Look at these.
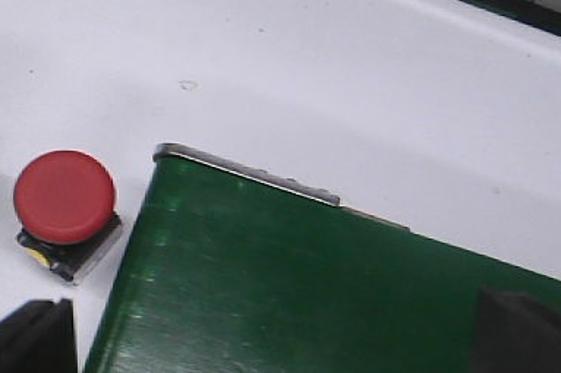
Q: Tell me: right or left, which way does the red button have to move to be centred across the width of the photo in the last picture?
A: Right
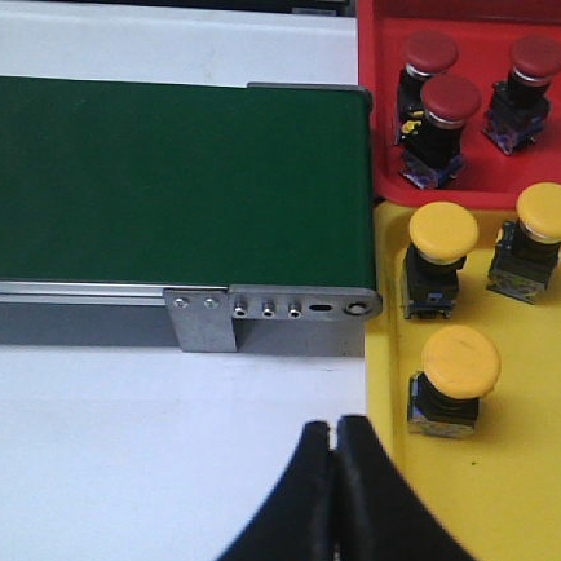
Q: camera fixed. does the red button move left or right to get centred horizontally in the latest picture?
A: Left
